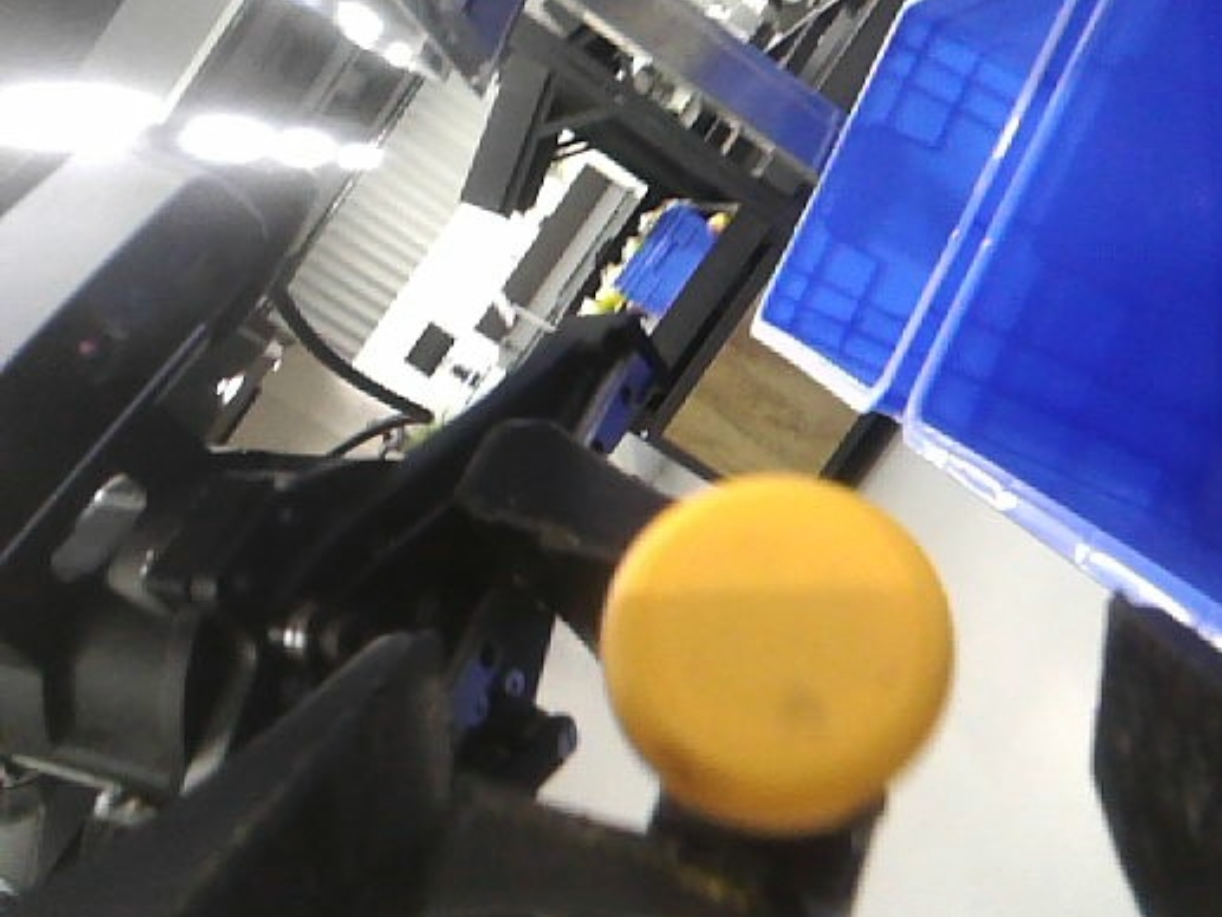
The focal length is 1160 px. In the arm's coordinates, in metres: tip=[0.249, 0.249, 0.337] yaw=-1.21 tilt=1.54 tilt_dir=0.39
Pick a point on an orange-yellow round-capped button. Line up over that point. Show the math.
Orange-yellow round-capped button: at (774, 644)
Spot straight below the gripper: (779, 706)
Gap right in the image ≈ 0.002 m
Gap up in the image ≈ 0.006 m
Image right, in the arm's axes = (cos(yaw), sin(yaw)) = (cos(-1.21), sin(-1.21)) = (0.353, -0.936)
Image up, in the arm's axes = (-sin(yaw), cos(yaw)) = (0.936, 0.353)
Move = gap right × image right + gap up × image up = 0.002 × (0.353, -0.936) + 0.006 × (0.936, 0.353) = (0.006, 0.000) m
Goal = tip + move = (0.249, 0.249) + (0.006, 0.000) = (0.255, 0.249) m
Length of the move = √(0.006² + 0.000²) = 0.006 m
Already lined up (within 0.02 m)? 0.006 < 0.02, so yes
